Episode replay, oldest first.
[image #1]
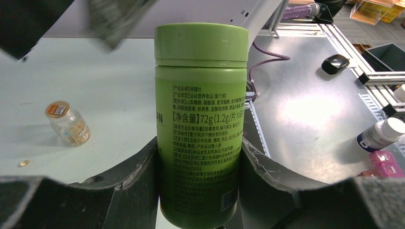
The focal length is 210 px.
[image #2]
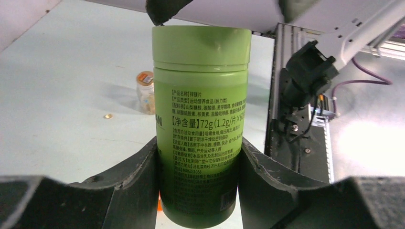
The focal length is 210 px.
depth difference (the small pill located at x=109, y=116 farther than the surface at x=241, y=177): 13.4 inches
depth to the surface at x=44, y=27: 23.6 inches
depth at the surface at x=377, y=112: 19.8 inches
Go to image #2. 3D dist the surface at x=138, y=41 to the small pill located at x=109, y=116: 10.0 inches
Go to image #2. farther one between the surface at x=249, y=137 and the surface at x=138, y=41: The surface at x=138, y=41
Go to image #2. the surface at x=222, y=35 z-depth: 3.3 inches
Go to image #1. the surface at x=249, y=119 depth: 19.6 inches
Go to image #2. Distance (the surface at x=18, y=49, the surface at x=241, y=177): 27.8 inches
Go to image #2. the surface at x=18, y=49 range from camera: 21.5 inches
